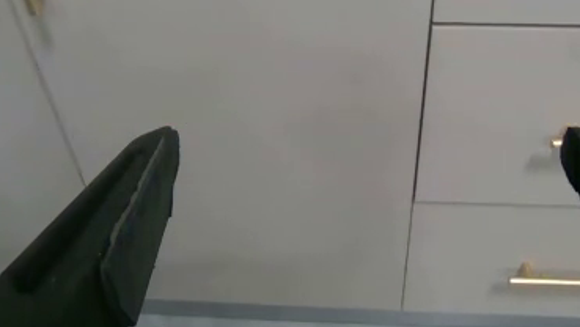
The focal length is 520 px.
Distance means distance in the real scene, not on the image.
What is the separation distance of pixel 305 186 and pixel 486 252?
23.5 centimetres

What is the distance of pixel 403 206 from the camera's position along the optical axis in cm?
57.4

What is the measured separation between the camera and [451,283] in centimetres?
64.6

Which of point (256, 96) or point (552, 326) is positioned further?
point (552, 326)

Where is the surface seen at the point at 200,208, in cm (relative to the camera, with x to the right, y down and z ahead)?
(-10.4, 5.3, 62.7)

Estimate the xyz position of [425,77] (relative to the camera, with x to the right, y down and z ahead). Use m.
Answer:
(0.128, -0.081, 0.474)

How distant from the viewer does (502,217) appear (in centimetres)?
56.6

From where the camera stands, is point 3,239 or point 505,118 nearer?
point 505,118

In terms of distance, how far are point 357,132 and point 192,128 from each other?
17.2cm

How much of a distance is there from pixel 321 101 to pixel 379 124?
6.3 cm

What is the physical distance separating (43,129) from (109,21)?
0.575 feet

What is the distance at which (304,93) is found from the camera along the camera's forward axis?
50.0 cm

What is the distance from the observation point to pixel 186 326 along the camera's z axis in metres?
0.82

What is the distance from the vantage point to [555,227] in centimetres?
56.6

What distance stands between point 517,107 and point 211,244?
1.312 feet

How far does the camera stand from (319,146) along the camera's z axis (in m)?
0.54

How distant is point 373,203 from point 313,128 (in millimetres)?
119

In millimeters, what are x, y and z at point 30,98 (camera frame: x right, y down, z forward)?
(-269, -69, 563)

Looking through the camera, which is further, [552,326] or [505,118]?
[552,326]

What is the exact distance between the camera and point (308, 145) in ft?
1.77

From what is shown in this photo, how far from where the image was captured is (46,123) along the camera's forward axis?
58.5 centimetres
